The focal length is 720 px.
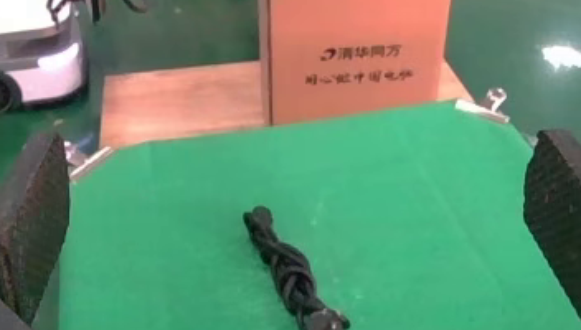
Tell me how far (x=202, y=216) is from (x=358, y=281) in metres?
0.20

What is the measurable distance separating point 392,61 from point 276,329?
1.05 meters

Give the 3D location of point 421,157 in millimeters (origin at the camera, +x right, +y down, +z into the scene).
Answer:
(159, -10, 889)

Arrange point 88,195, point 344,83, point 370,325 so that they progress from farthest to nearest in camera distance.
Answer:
point 344,83
point 88,195
point 370,325

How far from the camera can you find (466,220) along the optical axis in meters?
0.80

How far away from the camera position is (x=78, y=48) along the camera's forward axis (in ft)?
7.33

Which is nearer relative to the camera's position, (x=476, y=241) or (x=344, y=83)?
(x=476, y=241)

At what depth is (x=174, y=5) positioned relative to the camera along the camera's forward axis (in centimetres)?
279.9

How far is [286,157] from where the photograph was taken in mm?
904

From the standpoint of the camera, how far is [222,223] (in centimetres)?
81.9

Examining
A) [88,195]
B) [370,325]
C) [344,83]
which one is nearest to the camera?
[370,325]

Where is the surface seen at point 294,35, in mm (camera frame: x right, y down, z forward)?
(7, -285, 1566)

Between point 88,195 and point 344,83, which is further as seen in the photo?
point 344,83

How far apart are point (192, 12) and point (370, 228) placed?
2106 millimetres

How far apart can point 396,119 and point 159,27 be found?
6.152 ft

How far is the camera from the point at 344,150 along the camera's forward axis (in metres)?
0.91

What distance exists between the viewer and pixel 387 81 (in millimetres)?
1677

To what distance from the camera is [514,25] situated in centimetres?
266.1

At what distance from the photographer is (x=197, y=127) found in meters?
2.08

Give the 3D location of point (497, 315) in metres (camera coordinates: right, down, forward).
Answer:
(0.195, 0.142, 0.702)

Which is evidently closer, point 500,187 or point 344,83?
point 500,187

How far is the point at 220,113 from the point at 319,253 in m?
1.42

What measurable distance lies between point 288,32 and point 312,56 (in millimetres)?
88
